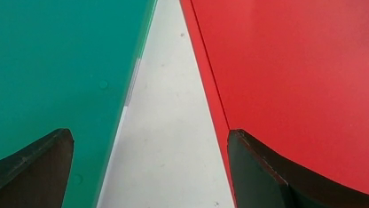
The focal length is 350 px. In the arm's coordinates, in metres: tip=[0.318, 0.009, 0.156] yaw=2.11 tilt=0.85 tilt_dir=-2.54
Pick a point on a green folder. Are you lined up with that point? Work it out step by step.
Green folder: pixel (0, 59)
Spot straight below the gripper: (171, 110)
Error right in the picture ≈ -0.149 m
Error up in the picture ≈ 0.047 m
Picture right, in the arm's axes = (cos(yaw), sin(yaw)) = (cos(2.11), sin(2.11)) = (-0.513, 0.858)
Picture up, in the arm's axes = (-sin(yaw), cos(yaw)) = (-0.858, -0.513)
Move = error right × picture right + error up × picture up = -0.149 × (-0.513, 0.858) + 0.047 × (-0.858, -0.513) = (0.036, -0.152) m
Target = tip + move = (0.318, 0.009) + (0.036, -0.152) = (0.354, -0.143) m
Distance to move = √(0.036² + (-0.152)²) = 0.156 m
Lined up (within 0.02 m)? 0.156 ≥ 0.02, so no
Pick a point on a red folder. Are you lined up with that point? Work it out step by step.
Red folder: pixel (319, 41)
Spot straight below the gripper: (171, 110)
Error right in the picture ≈ 0.125 m
Error up in the picture ≈ 0.057 m
Picture right, in the arm's axes = (cos(yaw), sin(yaw)) = (cos(2.11), sin(2.11)) = (-0.513, 0.858)
Picture up, in the arm's axes = (-sin(yaw), cos(yaw)) = (-0.858, -0.513)
Move = error right × picture right + error up × picture up = 0.125 × (-0.513, 0.858) + 0.057 × (-0.858, -0.513) = (-0.113, 0.078) m
Target = tip + move = (0.318, 0.009) + (-0.113, 0.078) = (0.205, 0.087) m
Distance to move = √((-0.113)² + 0.078²) = 0.137 m
Lined up (within 0.02 m)? 0.137 ≥ 0.02, so no
